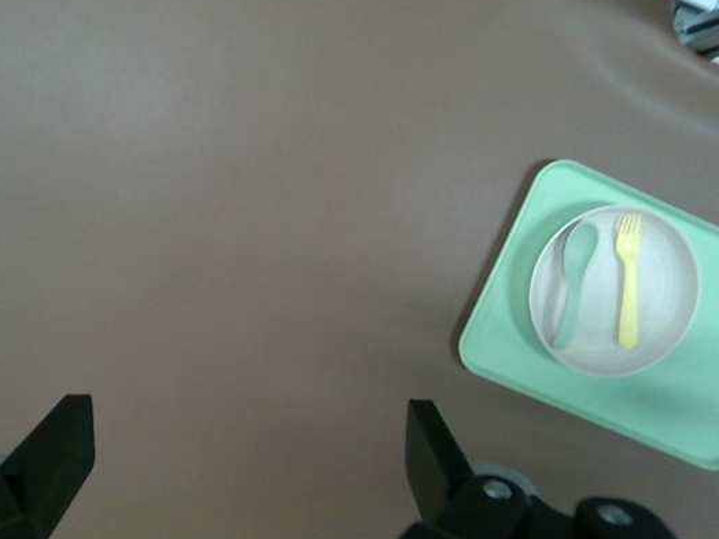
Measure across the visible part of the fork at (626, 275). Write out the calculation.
Actual size ≈ 15.7 cm
Edges: (625, 349), (628, 214)
Size in the image = √((628 - 625)² + (349 - 214)²) = 135 px
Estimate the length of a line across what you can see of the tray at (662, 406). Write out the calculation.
Actual size ≈ 26.9 cm
Edges: (583, 417), (671, 205)
Size in the image = √((671 - 583)² + (417 - 205)²) = 230 px
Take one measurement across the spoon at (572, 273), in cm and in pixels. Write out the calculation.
Actual size ≈ 15.0 cm
Edges: (554, 348), (586, 222)
Size in the image = √((586 - 554)² + (348 - 222)²) = 130 px
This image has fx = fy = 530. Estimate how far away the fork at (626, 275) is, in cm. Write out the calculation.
Distance from the camera = focal length × actual size / size in the image = 530 × 15.7 / 135 = 61.6 cm
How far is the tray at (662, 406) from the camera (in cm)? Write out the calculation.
Distance from the camera = focal length × actual size / size in the image = 530 × 26.9 / 230 = 62.0 cm
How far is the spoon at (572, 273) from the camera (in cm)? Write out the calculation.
Distance from the camera = focal length × actual size / size in the image = 530 × 15.0 / 130 = 61.2 cm
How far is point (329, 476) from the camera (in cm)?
63.2
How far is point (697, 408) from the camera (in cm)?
63.6
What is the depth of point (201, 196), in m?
0.60
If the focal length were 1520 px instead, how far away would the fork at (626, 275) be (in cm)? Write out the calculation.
Distance from the camera = focal length × actual size / size in the image = 1520 × 15.7 / 135 = 176.8 cm
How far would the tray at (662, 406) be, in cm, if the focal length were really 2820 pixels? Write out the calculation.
Distance from the camera = focal length × actual size / size in the image = 2820 × 26.9 / 230 = 329.8 cm
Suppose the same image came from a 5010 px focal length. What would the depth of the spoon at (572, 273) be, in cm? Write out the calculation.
Distance from the camera = focal length × actual size / size in the image = 5010 × 15.0 / 130 = 578.1 cm
